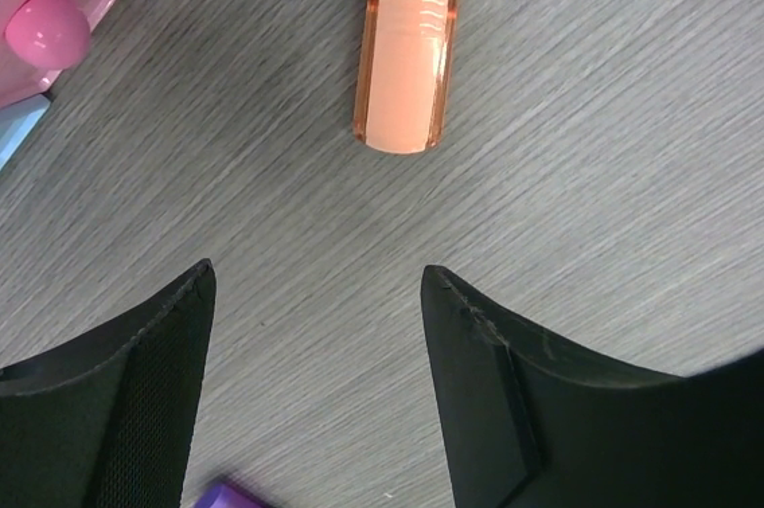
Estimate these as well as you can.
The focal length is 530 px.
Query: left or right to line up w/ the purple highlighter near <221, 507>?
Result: Left
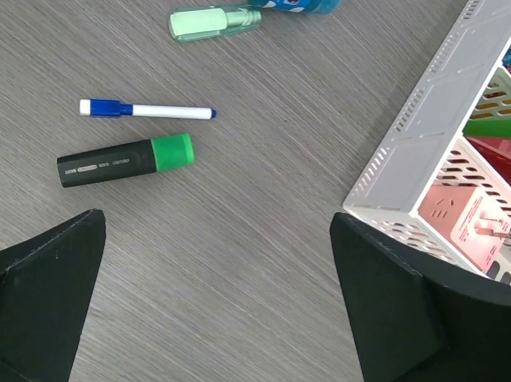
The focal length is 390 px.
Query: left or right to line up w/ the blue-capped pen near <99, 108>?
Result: Left
